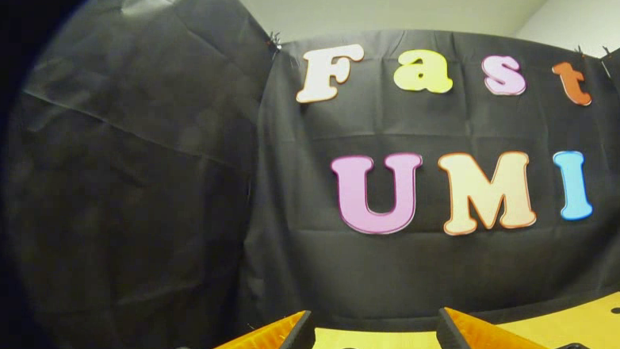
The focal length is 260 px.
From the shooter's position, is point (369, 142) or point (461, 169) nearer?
point (461, 169)

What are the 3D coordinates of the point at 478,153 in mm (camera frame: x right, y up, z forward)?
(542, 89, 684)

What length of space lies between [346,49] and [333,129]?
45.7cm

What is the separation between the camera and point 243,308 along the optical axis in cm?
74.9

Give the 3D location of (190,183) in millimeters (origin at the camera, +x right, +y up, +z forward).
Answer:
(-332, -22, 636)

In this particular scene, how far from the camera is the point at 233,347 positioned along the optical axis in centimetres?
8.7

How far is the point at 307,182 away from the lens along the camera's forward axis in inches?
34.46

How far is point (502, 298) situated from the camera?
53.7 cm

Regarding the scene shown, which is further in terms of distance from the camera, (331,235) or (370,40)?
(370,40)

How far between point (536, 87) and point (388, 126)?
25.73 inches

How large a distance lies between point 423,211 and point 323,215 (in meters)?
0.327

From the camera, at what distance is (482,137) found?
69.0cm

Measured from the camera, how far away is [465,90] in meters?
0.750

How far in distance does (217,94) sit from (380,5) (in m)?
1.466

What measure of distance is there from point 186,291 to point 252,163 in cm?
58.1

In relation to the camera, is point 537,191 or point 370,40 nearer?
point 537,191

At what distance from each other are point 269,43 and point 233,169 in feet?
2.361

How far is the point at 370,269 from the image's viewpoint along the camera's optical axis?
2.381ft

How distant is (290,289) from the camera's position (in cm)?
81.5

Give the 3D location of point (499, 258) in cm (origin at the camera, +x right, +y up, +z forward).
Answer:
(58.1, -30.3, 57.8)

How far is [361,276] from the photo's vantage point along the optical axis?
729 millimetres
